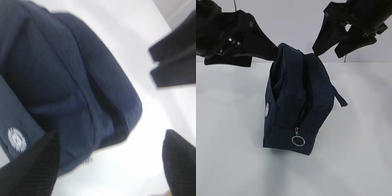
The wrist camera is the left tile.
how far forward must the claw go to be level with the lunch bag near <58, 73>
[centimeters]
9.6 cm
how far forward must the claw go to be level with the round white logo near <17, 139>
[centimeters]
12.2 cm
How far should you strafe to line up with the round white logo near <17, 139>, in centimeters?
left: 12.1 cm
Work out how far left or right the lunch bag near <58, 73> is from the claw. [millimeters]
left: 53 mm
